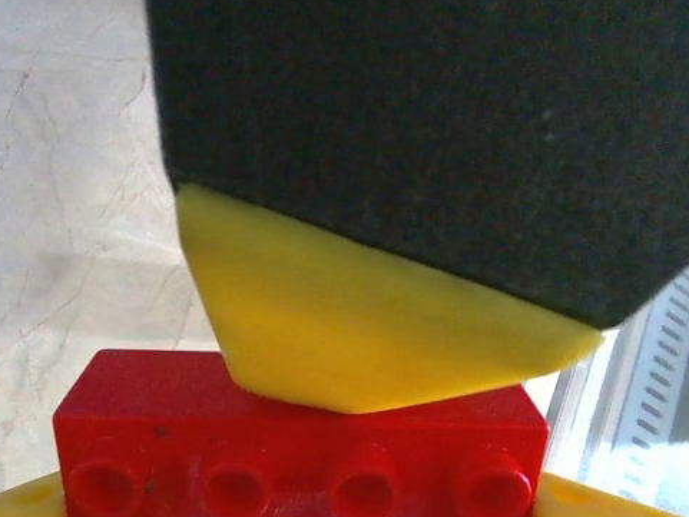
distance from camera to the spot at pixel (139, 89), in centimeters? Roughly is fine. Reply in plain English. The depth of the spot at pixel (139, 89) is 27 cm.
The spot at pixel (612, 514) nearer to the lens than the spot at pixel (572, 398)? yes
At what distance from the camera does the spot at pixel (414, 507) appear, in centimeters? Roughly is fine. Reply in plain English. The picture puts the spot at pixel (414, 507) at a depth of 8 cm.
